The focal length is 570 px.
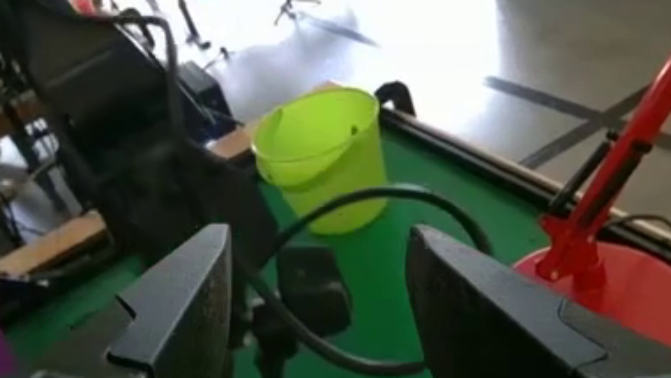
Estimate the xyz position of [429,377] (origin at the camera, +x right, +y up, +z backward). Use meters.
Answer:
(0.073, -0.147, -0.467)

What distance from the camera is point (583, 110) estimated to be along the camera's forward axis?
2190mm

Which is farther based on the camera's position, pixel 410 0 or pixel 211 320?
pixel 410 0

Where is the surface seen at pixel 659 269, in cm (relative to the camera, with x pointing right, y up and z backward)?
(24.1, -5.9, -45.4)

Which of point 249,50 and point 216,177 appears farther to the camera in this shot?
point 249,50

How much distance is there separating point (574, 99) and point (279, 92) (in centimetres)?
152.8

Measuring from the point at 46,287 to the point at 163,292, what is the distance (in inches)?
28.05

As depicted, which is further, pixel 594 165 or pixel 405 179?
pixel 405 179

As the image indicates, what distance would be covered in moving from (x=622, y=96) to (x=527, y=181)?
72.08 inches

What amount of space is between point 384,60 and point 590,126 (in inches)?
50.62

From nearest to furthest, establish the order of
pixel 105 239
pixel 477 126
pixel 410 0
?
pixel 105 239, pixel 477 126, pixel 410 0

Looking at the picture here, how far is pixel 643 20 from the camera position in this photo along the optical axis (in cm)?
260.7

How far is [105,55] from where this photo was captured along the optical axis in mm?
322

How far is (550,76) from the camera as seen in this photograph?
2.456m

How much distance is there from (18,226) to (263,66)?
6.978ft

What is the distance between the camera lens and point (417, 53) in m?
3.037

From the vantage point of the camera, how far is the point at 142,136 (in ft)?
1.050

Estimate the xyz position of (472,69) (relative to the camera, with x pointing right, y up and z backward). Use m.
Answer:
(0.627, 0.556, -2.705)

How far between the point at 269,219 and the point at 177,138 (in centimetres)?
6.3

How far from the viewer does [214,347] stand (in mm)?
89

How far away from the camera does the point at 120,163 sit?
304 millimetres

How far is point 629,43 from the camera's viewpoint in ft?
8.166

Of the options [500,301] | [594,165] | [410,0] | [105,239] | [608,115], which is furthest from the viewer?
[410,0]
